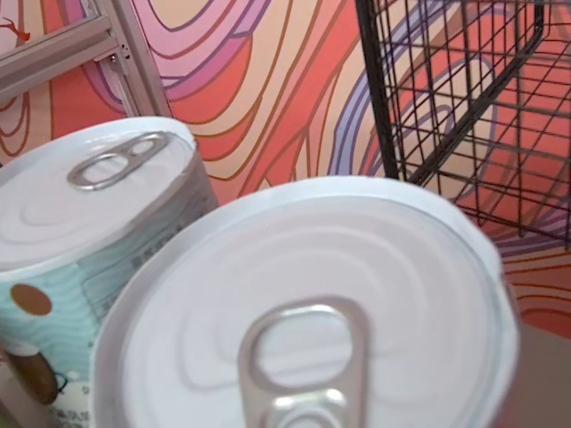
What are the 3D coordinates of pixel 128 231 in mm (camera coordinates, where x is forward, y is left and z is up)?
(130, 38, -4)

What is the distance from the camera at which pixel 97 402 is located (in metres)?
0.087

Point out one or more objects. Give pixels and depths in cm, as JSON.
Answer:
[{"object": "pink can", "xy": [302, 356], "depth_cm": 9.0}]

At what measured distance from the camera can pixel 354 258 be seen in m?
0.105

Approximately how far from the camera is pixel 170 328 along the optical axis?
0.338 feet

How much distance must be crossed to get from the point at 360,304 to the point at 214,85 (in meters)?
0.473

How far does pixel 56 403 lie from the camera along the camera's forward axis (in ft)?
0.498

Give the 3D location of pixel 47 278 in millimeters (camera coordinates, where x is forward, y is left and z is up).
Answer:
(126, 56, -14)

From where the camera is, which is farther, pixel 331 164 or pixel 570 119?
pixel 331 164

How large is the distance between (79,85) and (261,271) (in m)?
0.504

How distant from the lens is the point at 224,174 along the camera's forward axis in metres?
0.614

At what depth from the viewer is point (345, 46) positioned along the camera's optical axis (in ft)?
1.328

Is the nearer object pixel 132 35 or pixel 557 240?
pixel 557 240

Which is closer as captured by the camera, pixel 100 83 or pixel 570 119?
pixel 570 119

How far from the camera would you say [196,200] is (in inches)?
5.83

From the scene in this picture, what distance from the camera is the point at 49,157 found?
175 millimetres

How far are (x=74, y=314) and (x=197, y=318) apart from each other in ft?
0.145

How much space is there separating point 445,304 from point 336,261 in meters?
0.024
